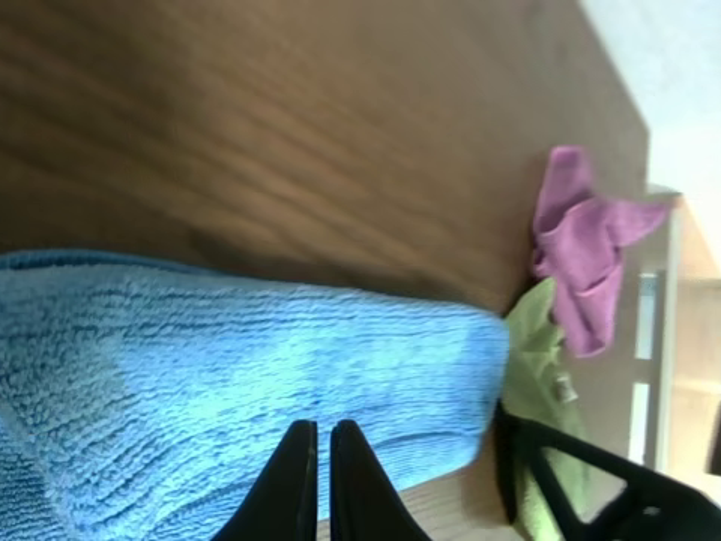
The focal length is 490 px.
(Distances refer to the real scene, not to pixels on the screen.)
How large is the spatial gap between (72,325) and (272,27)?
0.156 m

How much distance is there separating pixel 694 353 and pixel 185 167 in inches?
63.40

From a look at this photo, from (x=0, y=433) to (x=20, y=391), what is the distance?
0.029 meters

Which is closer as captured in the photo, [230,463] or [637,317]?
[230,463]

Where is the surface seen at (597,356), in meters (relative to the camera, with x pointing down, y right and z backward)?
(0.113, 0.308, -0.663)

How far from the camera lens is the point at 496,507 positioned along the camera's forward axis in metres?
0.422

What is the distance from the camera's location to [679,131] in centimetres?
86.7

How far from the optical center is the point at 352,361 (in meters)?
0.226

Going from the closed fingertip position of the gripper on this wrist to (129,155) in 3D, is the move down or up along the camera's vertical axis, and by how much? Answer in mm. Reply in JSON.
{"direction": "up", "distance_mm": 74}

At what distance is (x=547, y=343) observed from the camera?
1.495 feet

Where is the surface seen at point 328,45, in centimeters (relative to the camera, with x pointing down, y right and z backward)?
(-11.0, -1.6, -23.9)

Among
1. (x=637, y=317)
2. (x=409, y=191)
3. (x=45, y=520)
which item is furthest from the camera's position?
(x=637, y=317)

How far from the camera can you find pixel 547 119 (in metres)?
0.482

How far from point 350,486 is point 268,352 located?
0.120 meters

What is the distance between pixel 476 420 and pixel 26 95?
0.916ft

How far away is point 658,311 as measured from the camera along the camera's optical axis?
1115 millimetres

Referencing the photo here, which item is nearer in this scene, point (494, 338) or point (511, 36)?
point (494, 338)

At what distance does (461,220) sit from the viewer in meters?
0.353

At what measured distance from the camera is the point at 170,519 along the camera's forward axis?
153 millimetres

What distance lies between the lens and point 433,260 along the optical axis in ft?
1.066

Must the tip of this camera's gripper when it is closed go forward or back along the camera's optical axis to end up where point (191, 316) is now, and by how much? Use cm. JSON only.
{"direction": "forward", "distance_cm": 5.4}

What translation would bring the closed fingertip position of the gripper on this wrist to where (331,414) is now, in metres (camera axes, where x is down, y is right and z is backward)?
(0.032, -0.005, -0.129)

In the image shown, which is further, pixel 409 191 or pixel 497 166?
pixel 497 166

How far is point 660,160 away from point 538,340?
2.441 feet

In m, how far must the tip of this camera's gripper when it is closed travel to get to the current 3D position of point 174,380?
0.072

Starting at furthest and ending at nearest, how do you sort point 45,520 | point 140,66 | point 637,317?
point 637,317, point 140,66, point 45,520

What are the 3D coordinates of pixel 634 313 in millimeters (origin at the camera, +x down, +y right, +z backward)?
(71, 450, -839)
